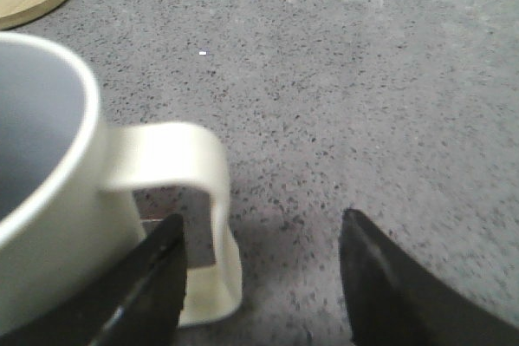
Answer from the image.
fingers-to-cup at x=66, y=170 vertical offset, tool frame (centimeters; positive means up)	+3.6
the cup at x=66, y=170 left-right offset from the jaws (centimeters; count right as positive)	-3.9
